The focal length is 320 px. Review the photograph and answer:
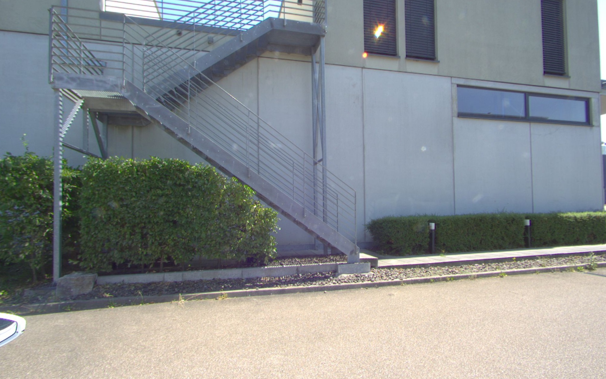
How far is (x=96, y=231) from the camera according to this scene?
16.6ft

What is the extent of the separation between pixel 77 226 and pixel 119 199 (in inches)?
59.7

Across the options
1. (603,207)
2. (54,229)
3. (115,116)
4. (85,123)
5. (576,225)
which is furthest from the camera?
(603,207)

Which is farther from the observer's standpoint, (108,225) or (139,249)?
(139,249)

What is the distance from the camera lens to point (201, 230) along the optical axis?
18.1 feet

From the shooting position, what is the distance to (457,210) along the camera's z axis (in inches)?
366

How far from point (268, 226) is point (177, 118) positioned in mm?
2374

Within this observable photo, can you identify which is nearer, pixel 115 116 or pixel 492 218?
pixel 115 116

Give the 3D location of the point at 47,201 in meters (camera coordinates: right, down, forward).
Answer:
(-4.05, 0.19, 5.06)

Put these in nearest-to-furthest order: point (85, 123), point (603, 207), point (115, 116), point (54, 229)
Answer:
point (54, 229), point (85, 123), point (115, 116), point (603, 207)

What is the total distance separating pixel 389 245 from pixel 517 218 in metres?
3.58

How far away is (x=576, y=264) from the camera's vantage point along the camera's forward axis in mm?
6698

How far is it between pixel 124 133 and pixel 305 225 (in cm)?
478

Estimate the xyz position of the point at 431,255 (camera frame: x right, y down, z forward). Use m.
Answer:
(3.12, 1.54, 7.64)

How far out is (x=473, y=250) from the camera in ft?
26.0

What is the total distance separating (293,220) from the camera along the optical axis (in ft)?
22.5

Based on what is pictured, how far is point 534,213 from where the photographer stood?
389 inches

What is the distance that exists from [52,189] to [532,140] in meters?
12.5

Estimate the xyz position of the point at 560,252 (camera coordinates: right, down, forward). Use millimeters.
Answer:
(6299, 1475, 7644)

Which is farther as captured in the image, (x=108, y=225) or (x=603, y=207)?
(x=603, y=207)

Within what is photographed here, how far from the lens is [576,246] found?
854 centimetres

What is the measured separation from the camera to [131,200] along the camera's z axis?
5139 millimetres

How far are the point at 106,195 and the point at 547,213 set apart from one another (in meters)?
12.0
